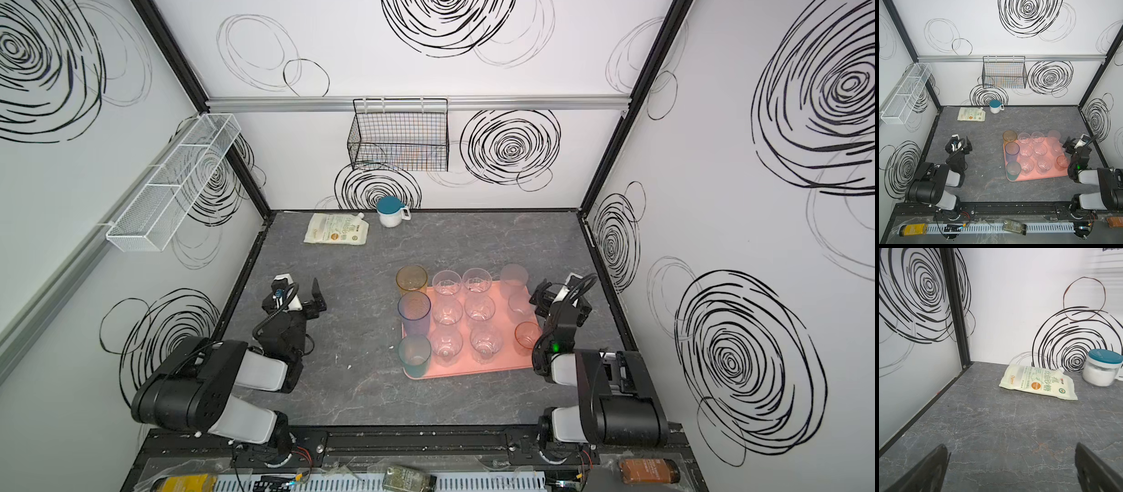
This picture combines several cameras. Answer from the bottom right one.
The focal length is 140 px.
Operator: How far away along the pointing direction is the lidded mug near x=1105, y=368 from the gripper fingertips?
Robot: About 270 millimeters along the axis.
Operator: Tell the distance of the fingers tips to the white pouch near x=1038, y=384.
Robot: It's 299 millimeters.
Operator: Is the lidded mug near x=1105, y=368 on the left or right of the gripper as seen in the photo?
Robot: Looks like right.
